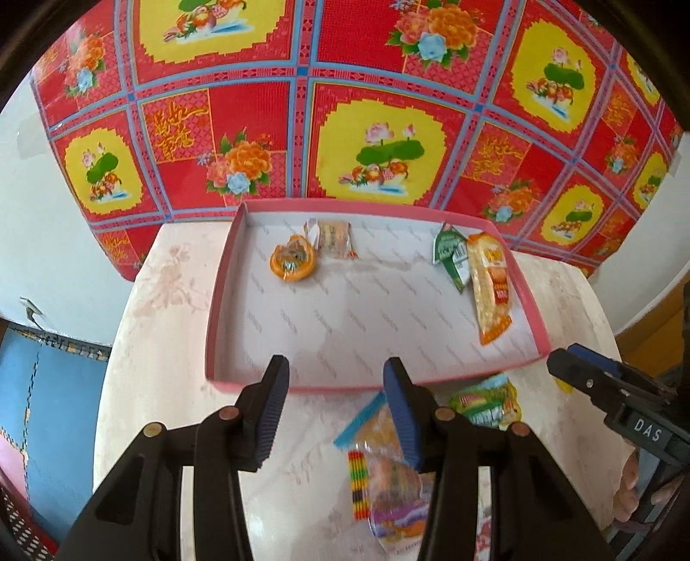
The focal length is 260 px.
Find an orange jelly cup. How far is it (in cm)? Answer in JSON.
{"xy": [293, 258], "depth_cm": 21.2}
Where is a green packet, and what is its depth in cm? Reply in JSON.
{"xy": [451, 255], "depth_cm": 23.6}
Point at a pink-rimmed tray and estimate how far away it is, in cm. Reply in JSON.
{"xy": [345, 311], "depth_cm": 21.1}
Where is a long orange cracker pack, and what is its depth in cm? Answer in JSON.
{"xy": [492, 284], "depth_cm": 20.2}
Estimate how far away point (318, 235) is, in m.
0.227
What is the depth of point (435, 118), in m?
0.173
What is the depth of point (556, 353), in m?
0.125
